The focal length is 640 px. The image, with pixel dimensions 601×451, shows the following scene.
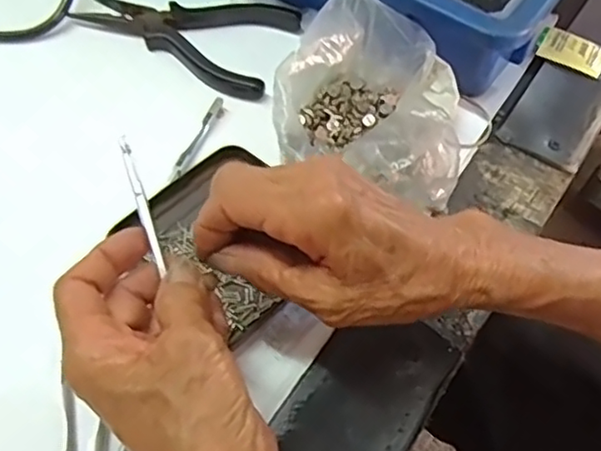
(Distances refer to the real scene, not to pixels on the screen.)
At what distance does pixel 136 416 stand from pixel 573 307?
183 mm

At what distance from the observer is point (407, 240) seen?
0.252 m

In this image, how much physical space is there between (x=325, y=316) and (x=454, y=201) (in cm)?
14.6

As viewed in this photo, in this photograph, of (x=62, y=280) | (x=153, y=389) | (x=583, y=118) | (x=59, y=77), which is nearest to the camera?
(x=153, y=389)

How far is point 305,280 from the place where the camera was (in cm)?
25.6

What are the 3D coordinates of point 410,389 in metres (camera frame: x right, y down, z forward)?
(0.050, 0.075, 0.291)

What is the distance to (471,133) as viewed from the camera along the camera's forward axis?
39.6 centimetres

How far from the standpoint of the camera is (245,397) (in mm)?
223

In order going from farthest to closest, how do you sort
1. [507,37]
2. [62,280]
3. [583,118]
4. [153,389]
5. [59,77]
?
[59,77] > [583,118] > [507,37] > [62,280] > [153,389]

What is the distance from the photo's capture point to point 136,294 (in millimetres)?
275

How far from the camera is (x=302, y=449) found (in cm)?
27.6

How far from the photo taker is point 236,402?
0.721 ft

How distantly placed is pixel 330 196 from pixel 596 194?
42.53 inches

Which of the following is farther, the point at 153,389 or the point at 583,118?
the point at 583,118

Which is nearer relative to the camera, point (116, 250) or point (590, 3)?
point (116, 250)

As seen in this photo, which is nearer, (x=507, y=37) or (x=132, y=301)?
(x=132, y=301)

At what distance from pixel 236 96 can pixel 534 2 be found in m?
0.187

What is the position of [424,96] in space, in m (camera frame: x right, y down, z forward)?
(0.074, -0.076, 0.377)

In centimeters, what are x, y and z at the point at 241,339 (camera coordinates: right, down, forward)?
(-2.9, 5.6, 31.6)

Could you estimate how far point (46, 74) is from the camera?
17.46 inches

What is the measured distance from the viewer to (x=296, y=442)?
27.7 centimetres

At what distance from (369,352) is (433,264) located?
0.070 m

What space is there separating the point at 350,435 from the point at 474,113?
225 millimetres
